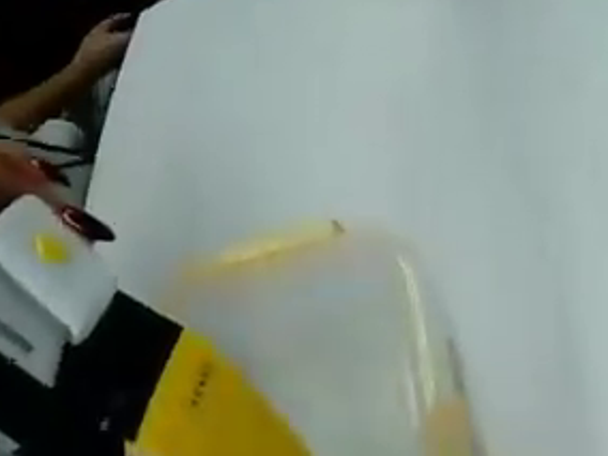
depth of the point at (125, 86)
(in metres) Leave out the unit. 0.378
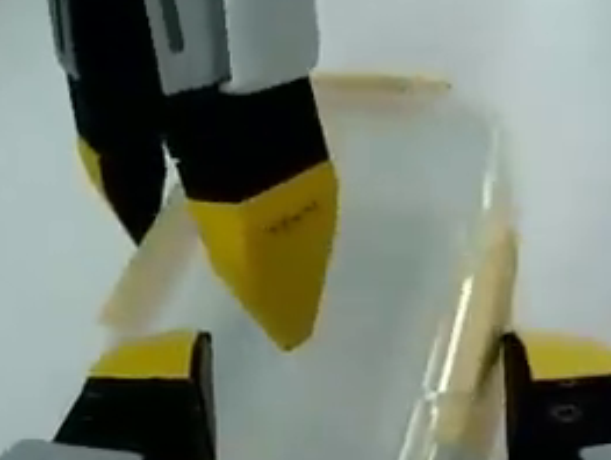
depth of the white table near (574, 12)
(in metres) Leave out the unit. 0.262
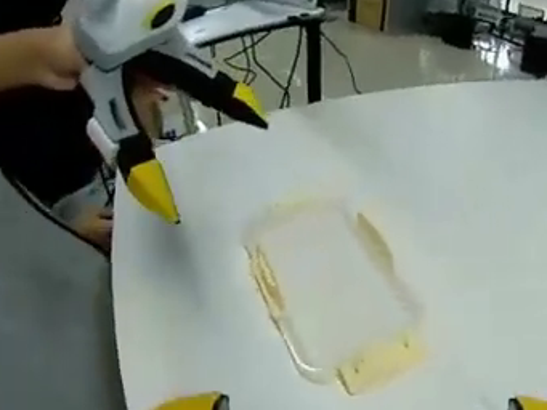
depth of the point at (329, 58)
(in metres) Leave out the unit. 3.057
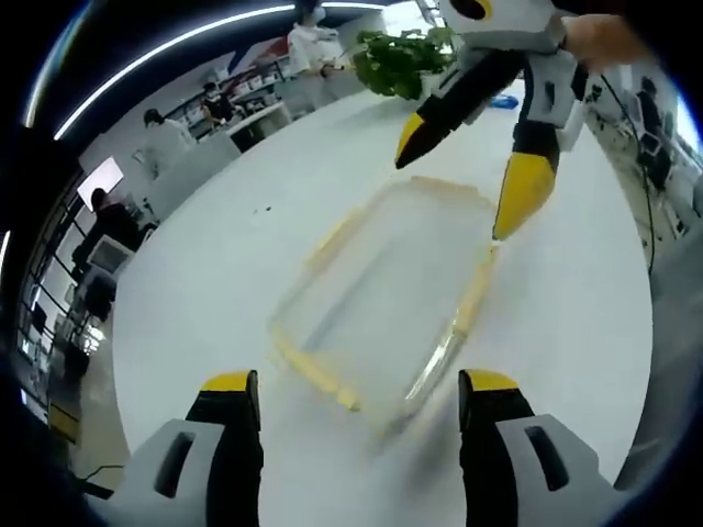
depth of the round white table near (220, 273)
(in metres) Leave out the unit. 0.311
